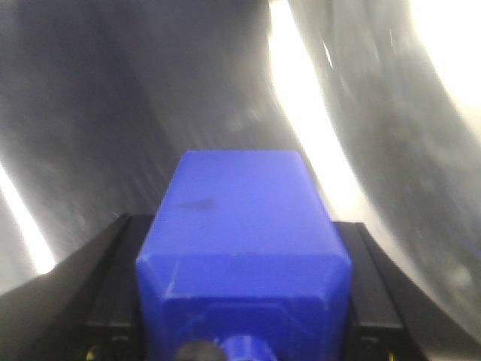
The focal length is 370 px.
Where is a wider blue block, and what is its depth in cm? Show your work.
Position in the image: (243, 257)
Opposite edges: (139, 256), (347, 256)
Span in pixels = 347 - 139 = 208 px
True span ≈ 4.1 cm
Distance from the camera = focal length × true span / span in pixels = 370 × 4.1 / 208 = 7.3 cm
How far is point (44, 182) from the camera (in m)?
0.251
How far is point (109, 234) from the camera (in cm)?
9.5
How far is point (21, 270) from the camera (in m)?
0.228
